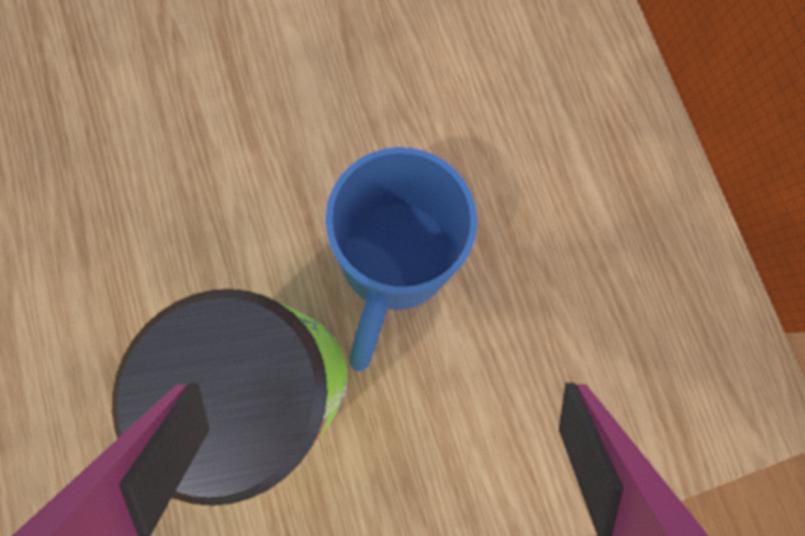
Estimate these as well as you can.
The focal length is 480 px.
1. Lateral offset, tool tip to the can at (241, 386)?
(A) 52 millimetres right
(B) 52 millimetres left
B
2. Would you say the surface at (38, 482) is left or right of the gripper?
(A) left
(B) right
A
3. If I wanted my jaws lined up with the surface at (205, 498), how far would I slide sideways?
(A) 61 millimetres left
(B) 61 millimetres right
A
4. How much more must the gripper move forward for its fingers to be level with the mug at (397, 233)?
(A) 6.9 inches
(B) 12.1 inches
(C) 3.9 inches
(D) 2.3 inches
A
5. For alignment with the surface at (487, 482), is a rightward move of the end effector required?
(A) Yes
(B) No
A
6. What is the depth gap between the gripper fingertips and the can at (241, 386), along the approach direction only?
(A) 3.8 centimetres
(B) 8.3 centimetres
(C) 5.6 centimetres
A
